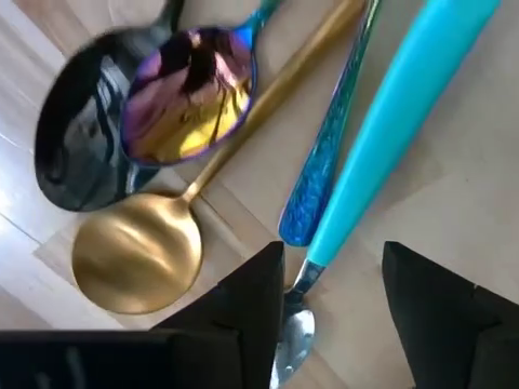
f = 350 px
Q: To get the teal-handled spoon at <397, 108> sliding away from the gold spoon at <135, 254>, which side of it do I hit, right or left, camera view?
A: Left
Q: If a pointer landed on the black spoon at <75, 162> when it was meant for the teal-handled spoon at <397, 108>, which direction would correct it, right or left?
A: Right
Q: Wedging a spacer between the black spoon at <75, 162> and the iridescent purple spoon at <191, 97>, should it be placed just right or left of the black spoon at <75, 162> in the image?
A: Right
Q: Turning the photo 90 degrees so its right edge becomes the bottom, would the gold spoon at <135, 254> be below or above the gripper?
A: Above
